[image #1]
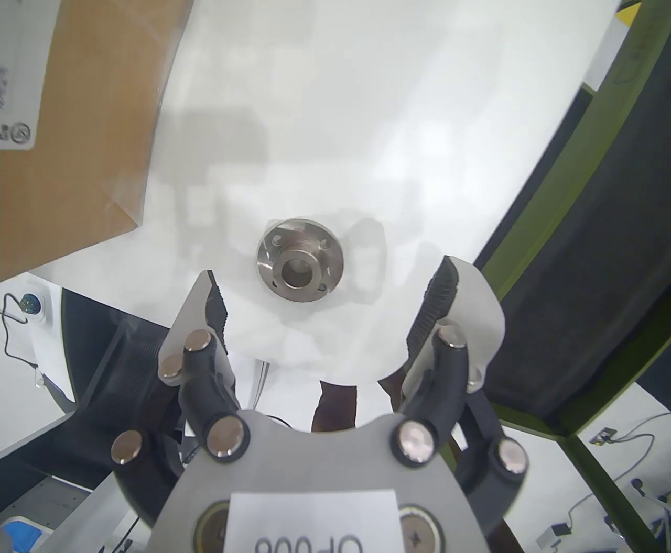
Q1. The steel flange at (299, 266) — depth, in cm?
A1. 15.6cm

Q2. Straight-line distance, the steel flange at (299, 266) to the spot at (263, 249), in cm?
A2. 2.6cm

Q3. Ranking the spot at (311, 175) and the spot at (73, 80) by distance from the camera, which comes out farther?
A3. The spot at (311, 175)

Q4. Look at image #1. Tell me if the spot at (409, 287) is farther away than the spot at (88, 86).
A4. Yep

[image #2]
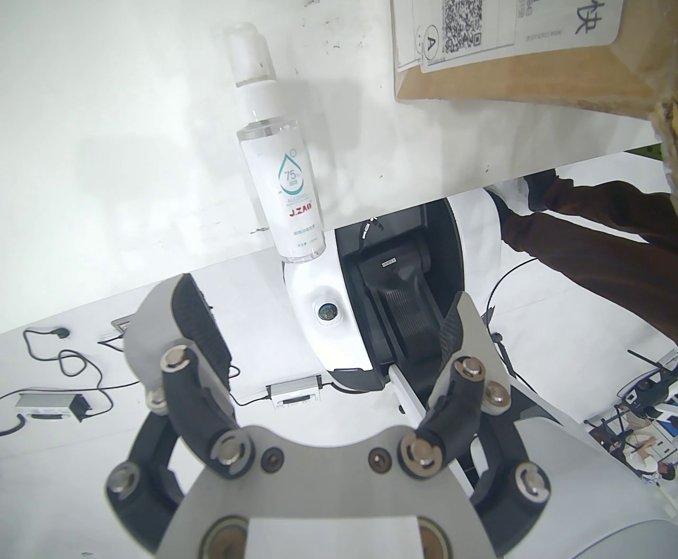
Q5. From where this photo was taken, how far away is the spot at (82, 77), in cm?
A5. 13.4cm

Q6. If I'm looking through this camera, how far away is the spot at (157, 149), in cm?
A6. 16.5cm

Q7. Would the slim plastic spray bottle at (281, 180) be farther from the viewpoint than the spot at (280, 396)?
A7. Nope

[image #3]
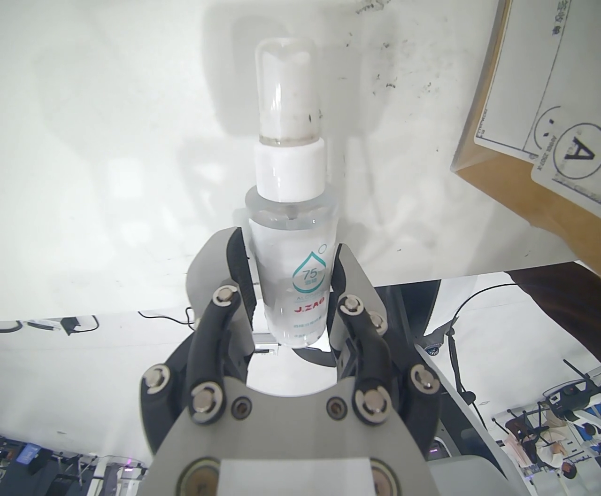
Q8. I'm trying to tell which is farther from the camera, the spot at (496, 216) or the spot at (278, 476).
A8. The spot at (496, 216)

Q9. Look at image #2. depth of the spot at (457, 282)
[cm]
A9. 66.7cm

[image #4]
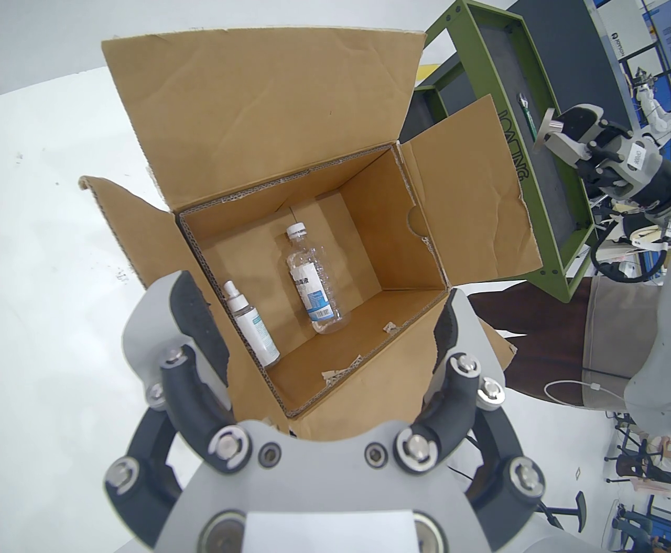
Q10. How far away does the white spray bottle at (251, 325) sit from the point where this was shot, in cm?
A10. 35.7cm

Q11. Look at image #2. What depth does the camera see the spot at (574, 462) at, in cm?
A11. 29.6cm

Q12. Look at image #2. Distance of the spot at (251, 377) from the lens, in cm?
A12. 120.5cm

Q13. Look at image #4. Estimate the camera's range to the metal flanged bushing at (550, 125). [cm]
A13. 29.1cm

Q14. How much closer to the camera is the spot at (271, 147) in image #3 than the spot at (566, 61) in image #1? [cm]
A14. 4.0cm

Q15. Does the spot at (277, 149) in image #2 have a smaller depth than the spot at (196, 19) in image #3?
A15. Nope

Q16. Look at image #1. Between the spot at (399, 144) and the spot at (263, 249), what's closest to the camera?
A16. The spot at (399, 144)

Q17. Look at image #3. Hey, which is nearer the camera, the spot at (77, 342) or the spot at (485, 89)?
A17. The spot at (485, 89)

